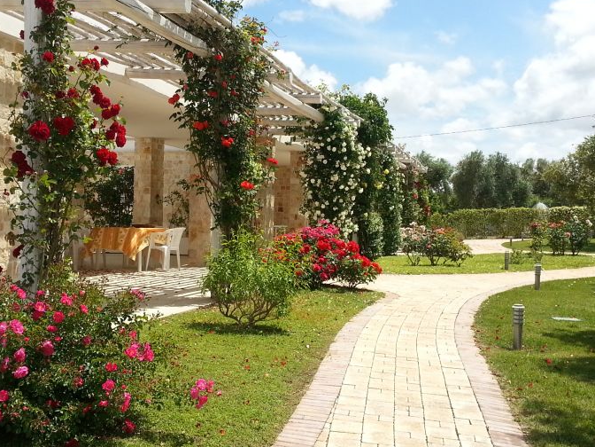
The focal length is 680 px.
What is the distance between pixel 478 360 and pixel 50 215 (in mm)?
4169

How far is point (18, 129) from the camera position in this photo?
4530 mm

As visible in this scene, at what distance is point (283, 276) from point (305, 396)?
206cm

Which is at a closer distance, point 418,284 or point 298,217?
point 418,284

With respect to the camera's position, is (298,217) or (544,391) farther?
(298,217)

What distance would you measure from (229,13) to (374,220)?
899cm

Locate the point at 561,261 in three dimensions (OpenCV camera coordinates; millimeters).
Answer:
(7471, 1063, 19025)

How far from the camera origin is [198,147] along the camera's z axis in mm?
8734

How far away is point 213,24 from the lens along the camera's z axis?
8.17 metres

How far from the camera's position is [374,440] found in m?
4.14

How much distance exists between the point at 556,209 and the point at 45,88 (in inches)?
1269

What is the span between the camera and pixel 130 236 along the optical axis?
12.2 meters

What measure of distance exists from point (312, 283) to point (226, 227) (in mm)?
2671

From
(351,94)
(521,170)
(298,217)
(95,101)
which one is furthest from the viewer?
(521,170)

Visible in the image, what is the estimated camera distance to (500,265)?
1760 centimetres

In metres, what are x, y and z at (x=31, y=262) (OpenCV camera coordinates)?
(-1.84, 0.27, 4.70)

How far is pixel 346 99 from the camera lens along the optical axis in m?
15.8

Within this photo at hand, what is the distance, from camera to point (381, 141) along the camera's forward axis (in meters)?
15.9

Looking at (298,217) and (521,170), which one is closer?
(298,217)

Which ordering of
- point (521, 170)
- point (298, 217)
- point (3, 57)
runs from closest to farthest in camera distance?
point (3, 57), point (298, 217), point (521, 170)

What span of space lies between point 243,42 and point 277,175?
42.2 ft

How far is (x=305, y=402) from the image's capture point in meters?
4.89

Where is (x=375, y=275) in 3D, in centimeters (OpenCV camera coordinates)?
(130, 86, 1120)
